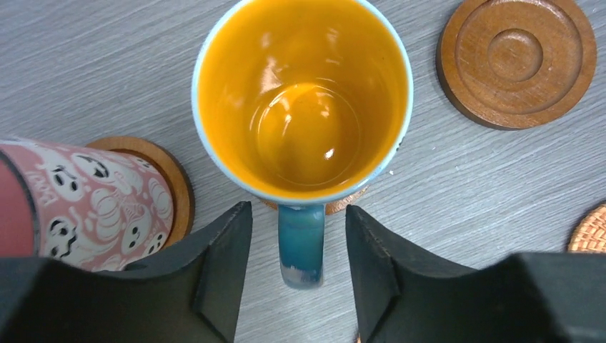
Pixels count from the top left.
1. left/right distance from the fingertips to the woven coaster seen at [587, 241]
(Unit: inches) Format: JSON Use signs: + is right.
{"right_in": 8.2}
2. What advance is still needed to bring the fingertips level with the woven coaster seen at [587, 241], in inches? Format: JSON
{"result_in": 0.9}
